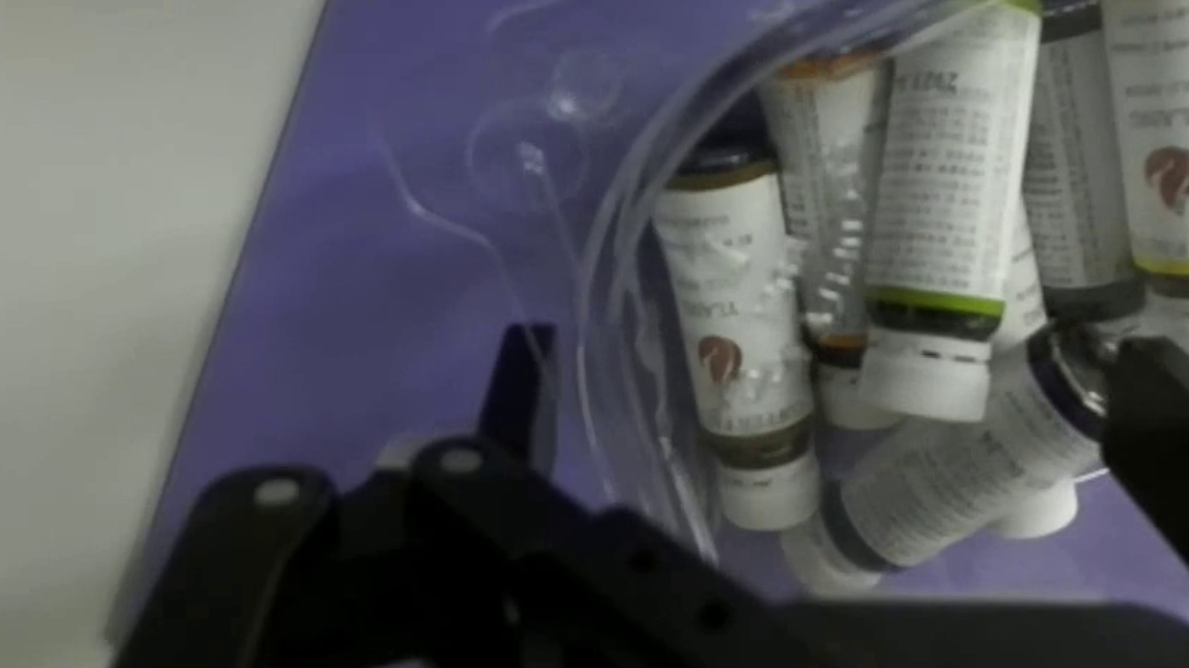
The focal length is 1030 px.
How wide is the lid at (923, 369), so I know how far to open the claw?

About 1.4 cm

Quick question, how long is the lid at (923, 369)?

About 2.1 cm

